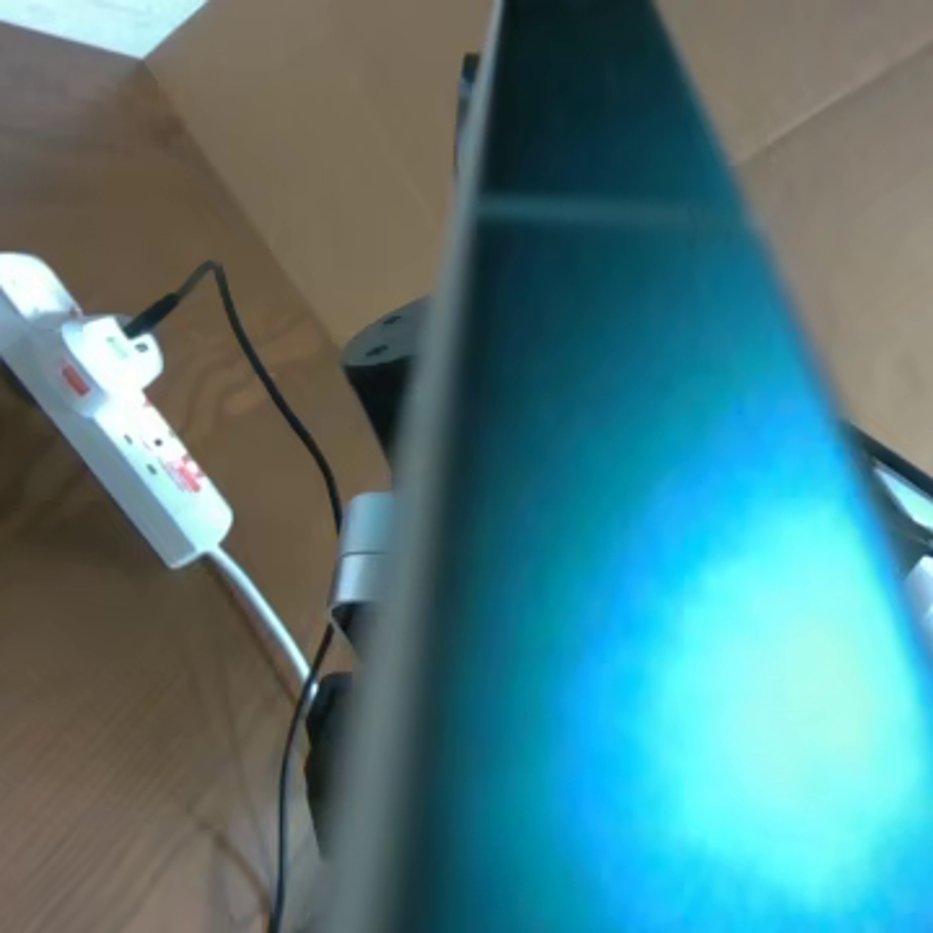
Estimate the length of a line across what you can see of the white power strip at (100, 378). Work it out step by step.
True size ≈ 20.4 cm
Edges: (1, 255), (224, 531)
Size in pixels = √((224 - 1)² + (531 - 255)²) = 355 px
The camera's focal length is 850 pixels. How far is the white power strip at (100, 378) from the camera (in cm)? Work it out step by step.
Depth = focal length · true size / size in pixels = 850 · 20.4 / 355 = 48.8 cm
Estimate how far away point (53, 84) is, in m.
0.68
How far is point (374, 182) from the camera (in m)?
0.86
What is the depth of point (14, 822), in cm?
35.1
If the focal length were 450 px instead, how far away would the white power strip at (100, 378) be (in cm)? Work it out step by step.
Depth = focal length · true size / size in pixels = 450 · 20.4 / 355 = 25.9 cm
